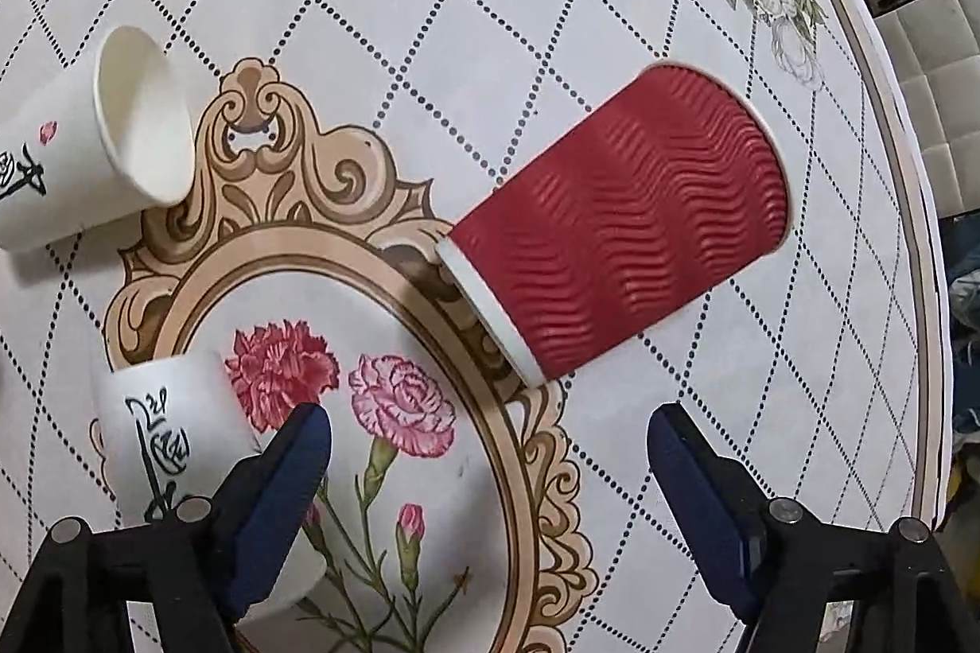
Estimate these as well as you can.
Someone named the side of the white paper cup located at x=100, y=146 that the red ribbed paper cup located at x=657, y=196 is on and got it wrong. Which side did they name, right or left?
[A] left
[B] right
[A] left
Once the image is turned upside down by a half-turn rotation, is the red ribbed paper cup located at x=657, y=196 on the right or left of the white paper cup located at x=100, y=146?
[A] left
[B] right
[A] left
